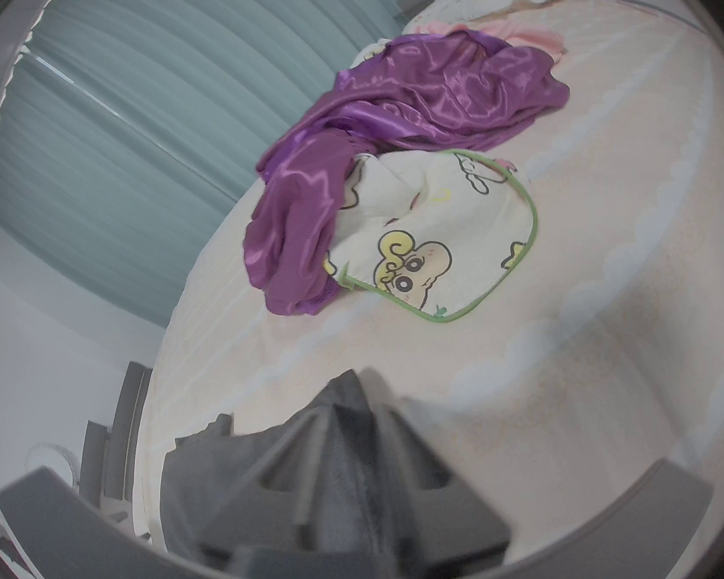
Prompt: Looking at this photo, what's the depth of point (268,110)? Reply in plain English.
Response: The estimated depth of point (268,110) from the camera is 1010 mm.

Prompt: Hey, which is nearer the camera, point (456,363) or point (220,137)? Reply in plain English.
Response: Between point (456,363) and point (220,137), the one closer to the camera is point (456,363).

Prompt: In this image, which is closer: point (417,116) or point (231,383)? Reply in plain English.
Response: Of point (417,116) and point (231,383), the shallower in depth is point (417,116).

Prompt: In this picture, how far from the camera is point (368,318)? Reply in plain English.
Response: Point (368,318) lies at roughly 138 mm from the camera.

